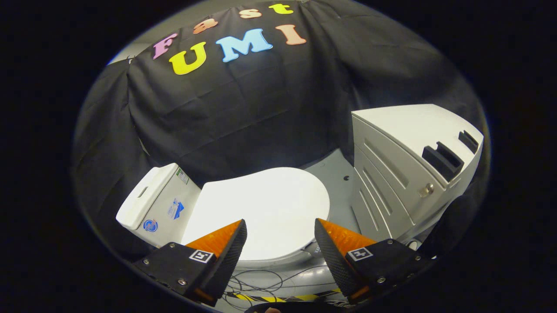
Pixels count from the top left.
- Which is closer: the black cloth wall at pixel (243, 109), the spot at pixel (249, 159)?
= black cloth wall at pixel (243, 109)
- The cabinet at pixel (404, 165) is how far from the camera in millimeters? Digits only.
= 179
- Between the cabinet at pixel (404, 165) and the black cloth wall at pixel (243, 109), how far is it in millimeters? Digits only.
= 941
- Say the depth of the spot at pixel (230, 171). Give it in millimeters. Digits only.
= 1101
- whats closer to the camera the spot at pixel (174, 236) or the spot at pixel (260, 127)
= spot at pixel (174, 236)
- From the camera, how far is the spot at pixel (206, 93) in millimeters? Digits only.
= 756
- Compute the norm of the vector from the spot at pixel (170, 139) to the spot at pixel (249, 159). Give it in millimeters. Digits only.
= 666
- distance camera the spot at pixel (209, 102)
Give it in millimeters. Digits only.
= 794
